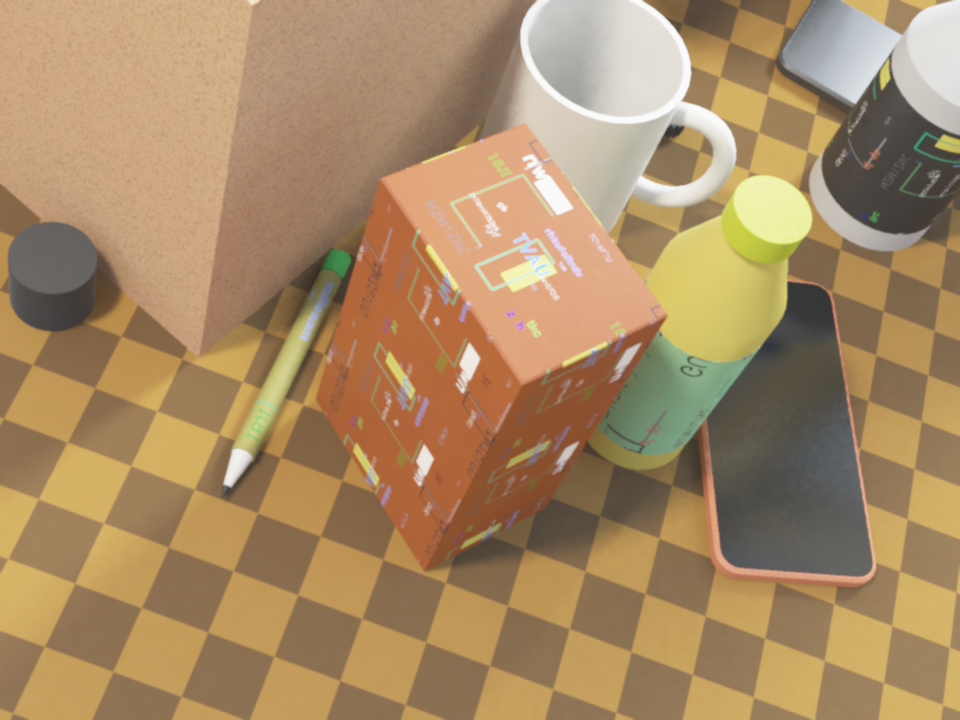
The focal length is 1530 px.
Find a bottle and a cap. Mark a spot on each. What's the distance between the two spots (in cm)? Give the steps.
Bottle: at (706, 321), depth ≈ 58.0 cm
Cap: at (52, 276), depth ≈ 62.5 cm
Offset across the image ≈ 26.1 cm
Depth offset = 62.5 - 58.0 = 4.5 cm
Total distance = √(offset across the image² + depth offset²) = √(26.1² + 4.5²) = 26.5 cm
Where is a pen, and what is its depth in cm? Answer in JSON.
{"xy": [286, 366], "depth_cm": 65.2}
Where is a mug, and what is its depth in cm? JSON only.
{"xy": [608, 80], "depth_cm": 72.7}
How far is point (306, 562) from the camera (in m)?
0.621
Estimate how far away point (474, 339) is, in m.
0.512
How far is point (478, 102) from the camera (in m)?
0.730
